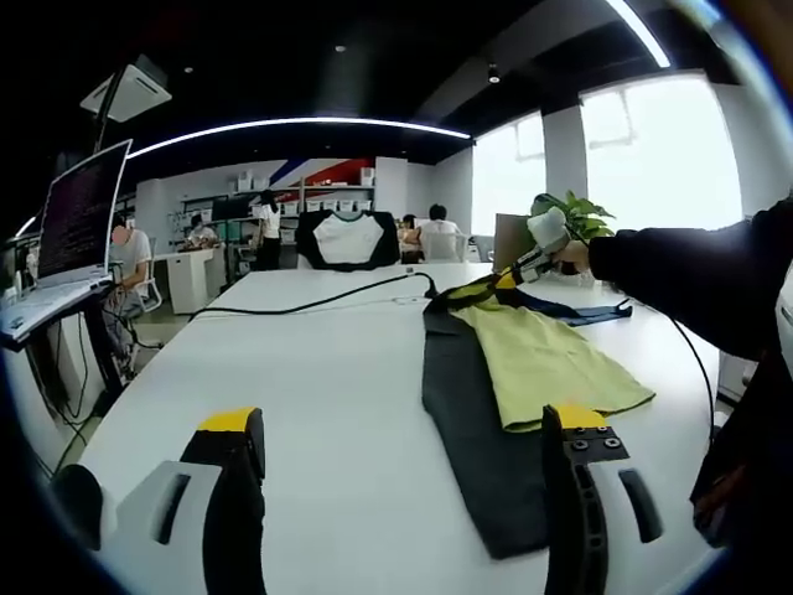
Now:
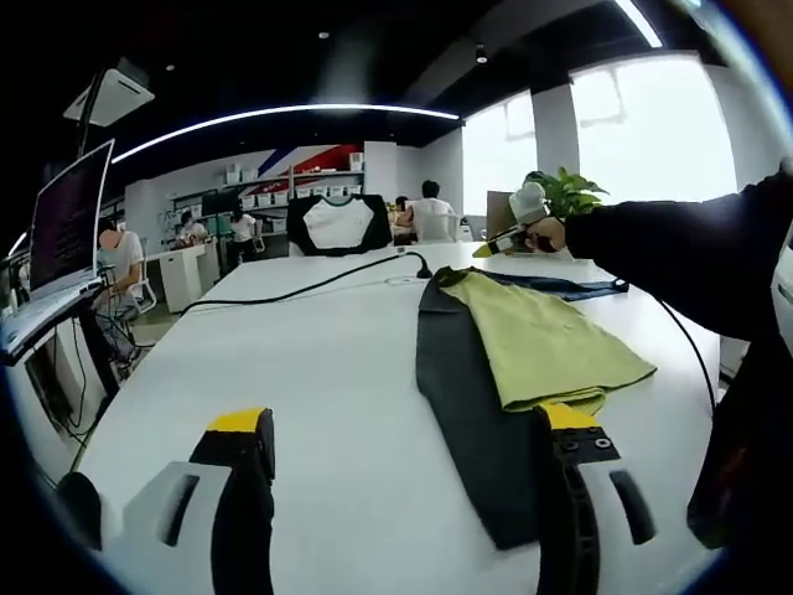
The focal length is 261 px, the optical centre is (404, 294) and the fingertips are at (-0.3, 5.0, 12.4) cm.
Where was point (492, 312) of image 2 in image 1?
[498, 335]
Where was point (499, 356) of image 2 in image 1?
[503, 378]
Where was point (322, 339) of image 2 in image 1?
[330, 355]
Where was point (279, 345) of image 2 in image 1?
[286, 358]
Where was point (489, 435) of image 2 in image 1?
[491, 451]
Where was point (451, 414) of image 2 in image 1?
[454, 432]
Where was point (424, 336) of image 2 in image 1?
[430, 357]
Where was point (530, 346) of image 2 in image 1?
[534, 369]
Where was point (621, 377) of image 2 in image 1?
[620, 402]
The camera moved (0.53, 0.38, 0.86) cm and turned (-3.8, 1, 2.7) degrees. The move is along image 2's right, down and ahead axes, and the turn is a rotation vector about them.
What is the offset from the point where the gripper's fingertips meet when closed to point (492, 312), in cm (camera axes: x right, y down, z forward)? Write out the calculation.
In image 1: (498, 335)
Lens distortion: small
Corrected for the turn = (498, 335) rotated by (3.8, -1, -2.7) degrees = (494, 313)
Parallax in x = 494 − 492 = 2 px, too small to triangulate
Depth ≈ 35.2 cm
Right of the camera ≈ 12.3 cm
Down from the camera ≈ 2.6 cm
From the fingertips = (right, down, depth) − fingertips = (12.3, 2.6, 35.2) − (-0.3, 5.0, 12.4) = (12.6, -2.4, 22.8) cm
Would closing now pinch that exact spot? no
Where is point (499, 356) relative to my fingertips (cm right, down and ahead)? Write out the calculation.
In image 1: (503, 378)
Lens distortion: small
Corrected for the turn = (503, 378) rotated by (3.8, -1, -2.7) degrees = (499, 354)
Parallax in y = 354 − 356 = -2 px, too small to triangulate
Depth ≈ 24.2 cm
Right of the camera ≈ 9.4 cm
Down from the camera ≈ 6.1 cm
From the fingertips = (right, down, depth) − fingertips = (9.4, 6.1, 24.2) − (-0.3, 5.0, 12.4) = (9.7, 1.1, 11.8) cm
Would closing now pinch that exact spot? no
